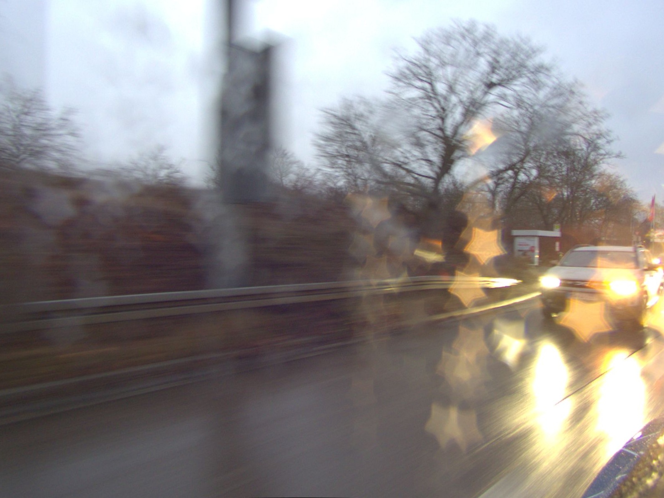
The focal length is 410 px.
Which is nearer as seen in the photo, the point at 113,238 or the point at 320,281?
the point at 320,281

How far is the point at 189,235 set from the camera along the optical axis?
8.56m

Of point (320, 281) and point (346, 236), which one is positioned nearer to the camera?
point (320, 281)

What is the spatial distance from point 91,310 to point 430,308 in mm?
6541

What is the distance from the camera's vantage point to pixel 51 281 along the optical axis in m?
5.85

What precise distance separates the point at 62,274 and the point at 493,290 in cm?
1044

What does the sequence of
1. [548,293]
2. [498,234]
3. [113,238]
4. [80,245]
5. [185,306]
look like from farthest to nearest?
[498,234], [548,293], [113,238], [80,245], [185,306]

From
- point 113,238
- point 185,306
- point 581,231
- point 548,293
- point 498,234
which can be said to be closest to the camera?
point 185,306

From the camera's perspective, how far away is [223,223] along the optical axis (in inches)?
285

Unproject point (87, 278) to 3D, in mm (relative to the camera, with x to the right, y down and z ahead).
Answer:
(-3756, 432, 6086)

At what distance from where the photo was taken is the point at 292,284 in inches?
266

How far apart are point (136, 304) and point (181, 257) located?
2957 millimetres

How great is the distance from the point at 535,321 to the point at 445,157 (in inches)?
407

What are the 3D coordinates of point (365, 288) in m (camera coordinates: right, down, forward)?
(0.63, 0.74, 8.03)

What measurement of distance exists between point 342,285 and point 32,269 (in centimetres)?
503

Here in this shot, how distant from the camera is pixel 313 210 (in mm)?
16918

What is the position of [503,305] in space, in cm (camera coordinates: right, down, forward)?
(450, 144, 1128)

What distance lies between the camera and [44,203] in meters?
7.46

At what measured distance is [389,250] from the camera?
11.1 metres

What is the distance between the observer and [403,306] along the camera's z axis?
27.7ft

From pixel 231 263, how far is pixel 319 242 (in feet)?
9.63

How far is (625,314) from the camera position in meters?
8.26
